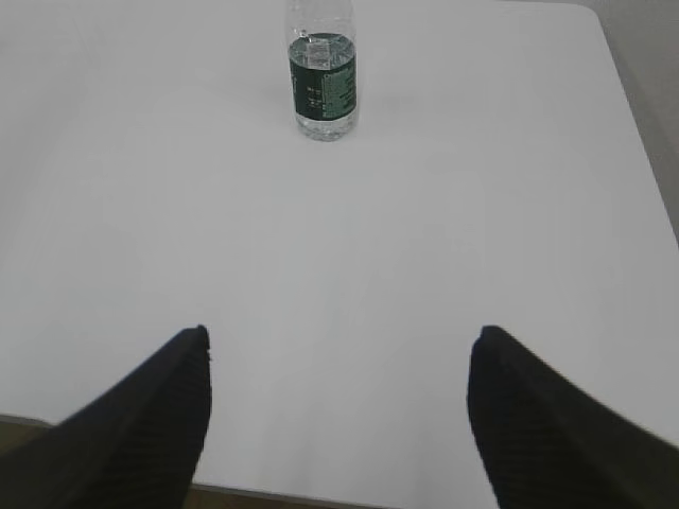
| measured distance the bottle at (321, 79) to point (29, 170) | 0.280 m. |
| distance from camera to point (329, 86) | 0.461 m. |
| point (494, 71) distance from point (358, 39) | 0.160 m. |
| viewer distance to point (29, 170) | 0.479 m. |
